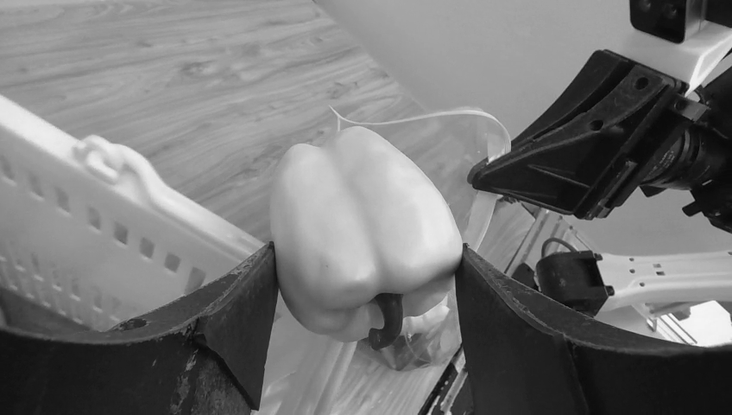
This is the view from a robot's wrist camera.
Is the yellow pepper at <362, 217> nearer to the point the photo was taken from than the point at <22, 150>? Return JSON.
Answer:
{"value": true}
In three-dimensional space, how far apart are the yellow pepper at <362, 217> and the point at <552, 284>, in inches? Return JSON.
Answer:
{"value_in": 16.7}
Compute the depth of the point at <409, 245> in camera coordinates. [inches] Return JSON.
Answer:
{"value_in": 4.8}
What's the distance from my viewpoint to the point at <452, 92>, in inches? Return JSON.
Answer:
{"value_in": 31.3}
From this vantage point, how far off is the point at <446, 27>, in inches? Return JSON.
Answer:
{"value_in": 29.0}
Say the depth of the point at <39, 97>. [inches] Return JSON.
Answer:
{"value_in": 16.7}
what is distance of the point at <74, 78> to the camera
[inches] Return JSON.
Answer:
{"value_in": 18.0}
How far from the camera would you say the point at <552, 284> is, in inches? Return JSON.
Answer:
{"value_in": 18.6}
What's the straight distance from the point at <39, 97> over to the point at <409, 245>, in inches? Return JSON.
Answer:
{"value_in": 20.4}
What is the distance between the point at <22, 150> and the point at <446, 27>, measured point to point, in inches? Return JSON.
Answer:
{"value_in": 28.5}
